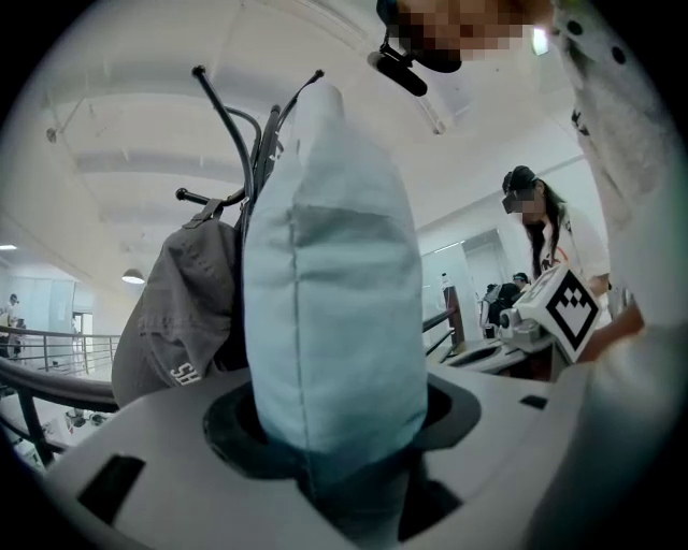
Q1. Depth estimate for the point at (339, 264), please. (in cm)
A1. 6.4

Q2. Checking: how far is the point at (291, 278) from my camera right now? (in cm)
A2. 5.9

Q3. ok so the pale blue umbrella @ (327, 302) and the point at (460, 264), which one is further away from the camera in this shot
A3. point at (460, 264)

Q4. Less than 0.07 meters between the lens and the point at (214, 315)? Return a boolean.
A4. false

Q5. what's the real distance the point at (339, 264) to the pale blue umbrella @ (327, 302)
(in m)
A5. 0.015

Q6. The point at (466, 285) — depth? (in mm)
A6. 3239

